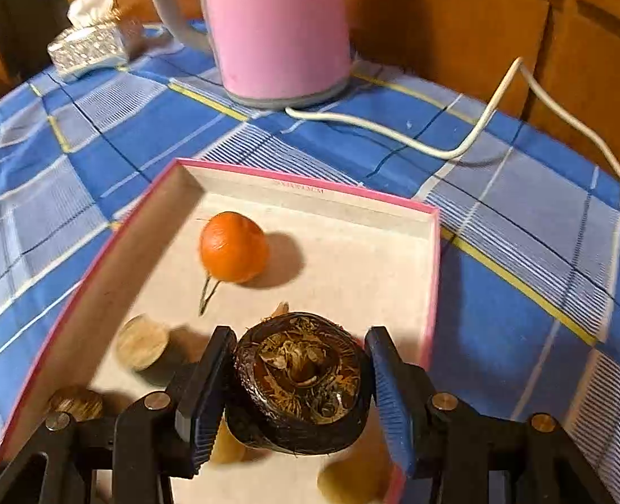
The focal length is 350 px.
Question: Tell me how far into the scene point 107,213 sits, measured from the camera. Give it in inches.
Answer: 10.1 inches

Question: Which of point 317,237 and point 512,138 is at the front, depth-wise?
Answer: point 317,237

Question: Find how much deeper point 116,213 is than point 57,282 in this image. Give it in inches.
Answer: 1.6 inches

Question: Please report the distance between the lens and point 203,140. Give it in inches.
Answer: 12.1 inches

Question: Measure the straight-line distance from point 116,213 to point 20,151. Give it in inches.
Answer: 11.4 inches

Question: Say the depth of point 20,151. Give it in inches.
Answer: 13.7 inches

